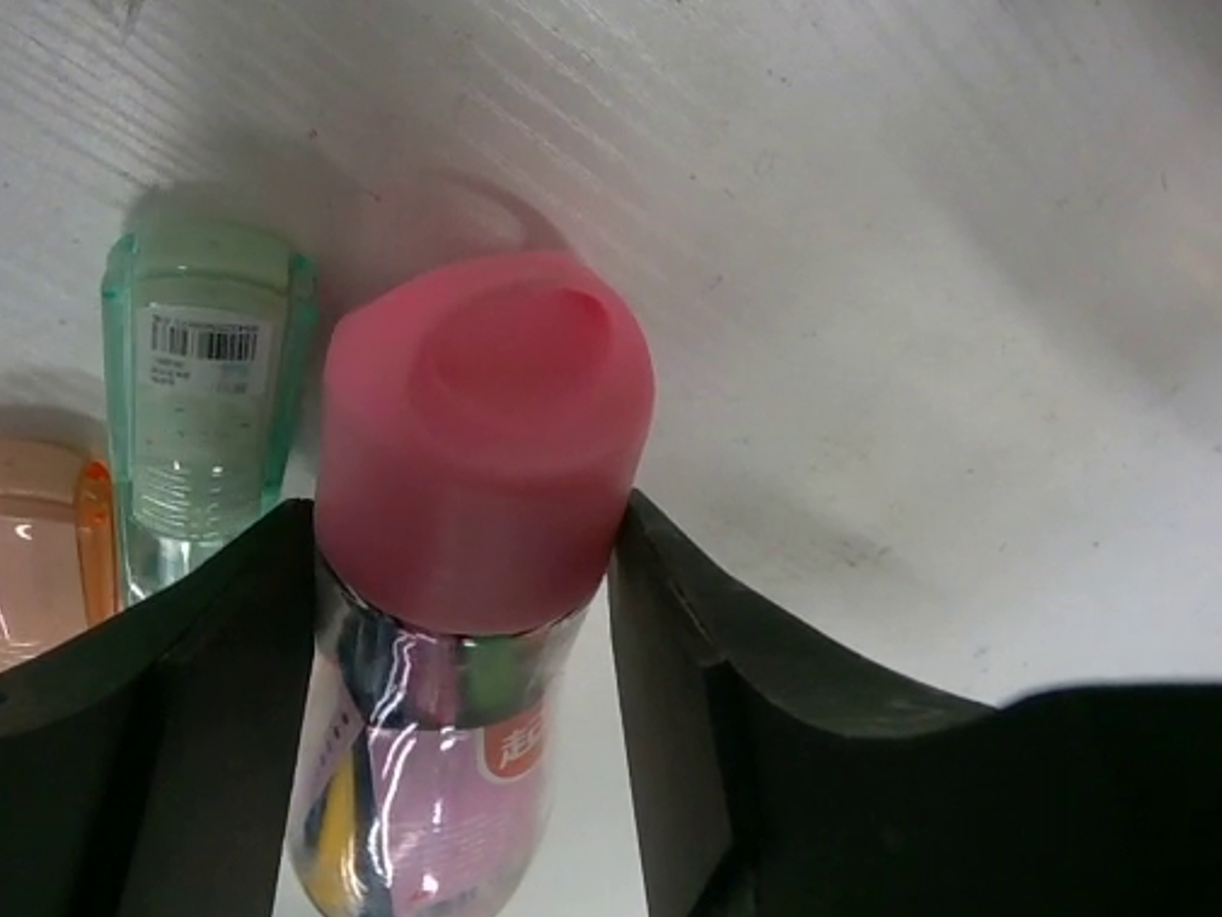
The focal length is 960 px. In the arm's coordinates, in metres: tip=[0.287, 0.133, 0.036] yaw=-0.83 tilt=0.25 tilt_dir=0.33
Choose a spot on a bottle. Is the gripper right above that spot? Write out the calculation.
Bottle: at (206, 298)
Spot straight below the gripper: (465, 512)
Offset right in the picture: about -0.031 m
Offset up in the picture: about 0.042 m
Picture right, in the arm's axes = (cos(yaw), sin(yaw)) = (cos(-0.83), sin(-0.83)) = (0.675, -0.738)
Picture up, in the arm's axes = (-sin(yaw), cos(yaw)) = (0.738, 0.675)
Move = offset right * picture right + offset up * picture up = -0.031 * (0.675, -0.738) + 0.042 * (0.738, 0.675) = (0.010, 0.051) m
New position = tip + move = (0.287, 0.133) + (0.010, 0.051) = (0.297, 0.184) m
Distance to move = sqrt(0.010^2 + 0.051^2) = 0.052 m
Lined up (within 0.02 m)? 0.052 >= 0.02, so no
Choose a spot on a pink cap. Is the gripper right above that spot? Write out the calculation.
Pink cap: at (485, 388)
Spot straight below the gripper: (465, 512)
Offset right in the picture: about 0.003 m
Offset up in the picture: about 0.036 m
Picture right, in the arm's axes = (cos(yaw), sin(yaw)) = (cos(-0.83), sin(-0.83)) = (0.675, -0.738)
Picture up, in the arm's axes = (-sin(yaw), cos(yaw)) = (0.738, 0.675)
Move = offset right * picture right + offset up * picture up = 0.003 * (0.675, -0.738) + 0.036 * (0.738, 0.675) = (0.029, 0.022) m
New position = tip + move = (0.287, 0.133) + (0.029, 0.022) = (0.316, 0.155) m
Distance to move = sqrt(0.029^2 + 0.022^2) = 0.036 m
Lined up (within 0.02 m)? 0.036 >= 0.02, so no
